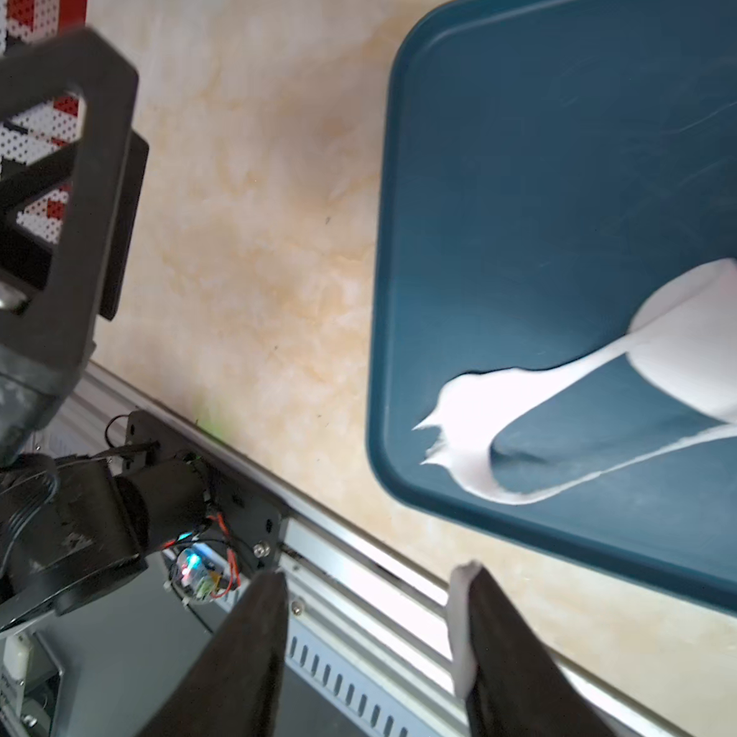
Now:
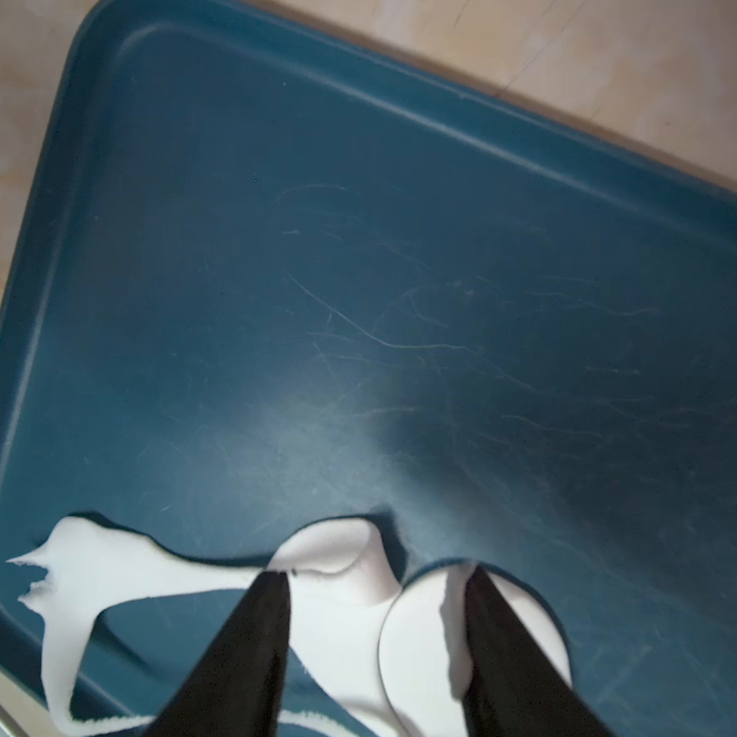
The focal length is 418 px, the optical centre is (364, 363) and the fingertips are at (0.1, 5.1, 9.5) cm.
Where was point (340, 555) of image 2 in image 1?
[695, 290]
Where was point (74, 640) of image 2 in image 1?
[477, 469]
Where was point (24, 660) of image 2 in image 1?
[440, 503]
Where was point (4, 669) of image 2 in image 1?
[430, 511]
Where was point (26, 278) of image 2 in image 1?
[386, 238]
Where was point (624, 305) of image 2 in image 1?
out of view
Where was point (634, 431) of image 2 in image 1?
out of view
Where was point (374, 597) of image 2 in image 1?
out of view
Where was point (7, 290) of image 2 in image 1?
[377, 251]
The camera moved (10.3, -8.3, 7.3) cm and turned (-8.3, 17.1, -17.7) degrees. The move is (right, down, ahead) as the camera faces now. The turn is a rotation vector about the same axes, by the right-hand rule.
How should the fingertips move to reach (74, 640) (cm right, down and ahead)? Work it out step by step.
In image 1: (477, 469)
Lens distortion: small
With the camera's turn undone = (477, 469) rotated by (8.3, -17.1, 17.7) degrees = (324, 414)
Disparity in x = 324 − 74 = 250 px
Pixels from centre = 324 − 364 = -40 px
Depth = (focal length × move right − pixels from centre × move ahead) / disparity = (418 × 10.3 − (-40) × 7.3) / 250 = (4305.4 − (-292)) / 250 = 4597.4 / 250 = 18.4 cm
Right of the camera ≈ -12.9 cm
Down from the camera ≈ 11.4 cm
From the fingertips = (right, down, depth) − fingertips = (-12.9, 11.4, 18.4) − (0.1, 5.1, 9.5) = (-13.0, 6.3, 8.9) cm
Would closing now pinch that exact spot? no
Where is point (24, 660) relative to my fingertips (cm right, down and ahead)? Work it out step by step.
In image 1: (440, 503)
Lens distortion: small
With the camera's turn undone = (440, 503) rotated by (8.3, -17.1, 17.7) degrees = (280, 436)
Disparity in x = 280 − 24 = 256 px
Pixels from centre = 280 − 364 = -84 px
Depth = (focal length × move right − pixels from centre × move ahead) / disparity = (418 × 10.3 − (-84) × 7.3) / 256 = (4305.4 − (-613.2)) / 256 = 4918.6 / 256 = 19.2 cm
Right of the camera ≈ -15.7 cm
Down from the camera ≈ 12.8 cm
From the fingertips = (right, down, depth) − fingertips = (-15.7, 12.8, 19.2) − (0.1, 5.1, 9.5) = (-15.8, 7.7, 9.7) cm
Would closing now pinch that exact spot? no
